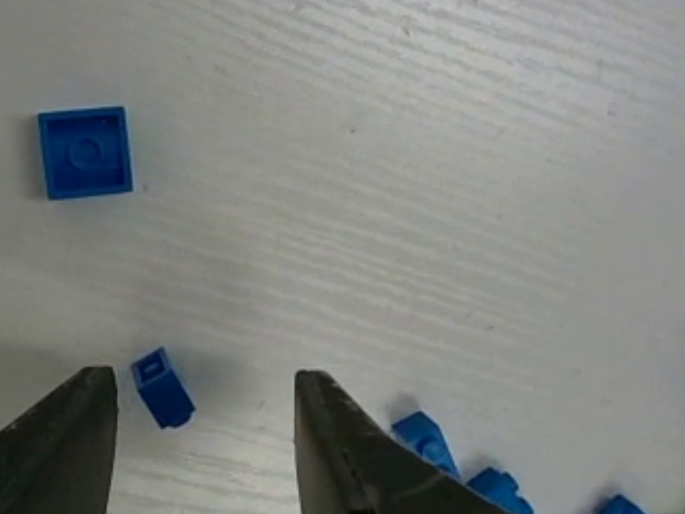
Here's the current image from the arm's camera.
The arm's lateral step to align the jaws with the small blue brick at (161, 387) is 0.011m to the left.
